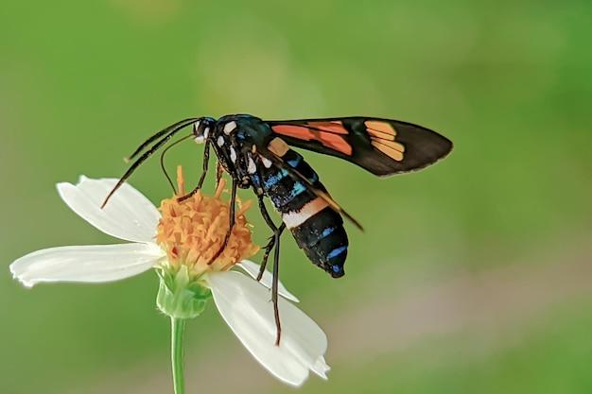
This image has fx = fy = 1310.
Whats the length of the insect
Report lengths in cm.
Answer: Approx. 3.0cm
Give me the depth of the insect. Report lengths in cm.
Answer: Approx. 11.6cm
Quick question, how long is the white flower (cm)?
Answer: Approx. 2.9cm
Looking at this photo, what's the depth of the white flower (cm)?
Answer: Approx. 12.1cm
